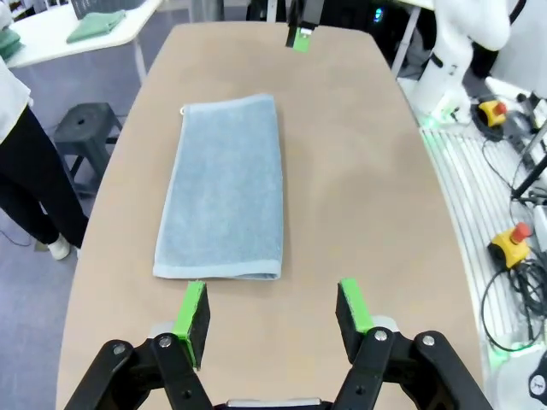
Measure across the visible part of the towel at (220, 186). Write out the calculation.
Real size ≈ 17.7 cm
Edges: (169, 186), (281, 187)
Size in pixels = √((281 - 169)² + (187 - 186)²) = 112 px
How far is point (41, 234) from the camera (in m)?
1.112
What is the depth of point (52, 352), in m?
1.046
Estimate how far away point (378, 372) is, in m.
0.081
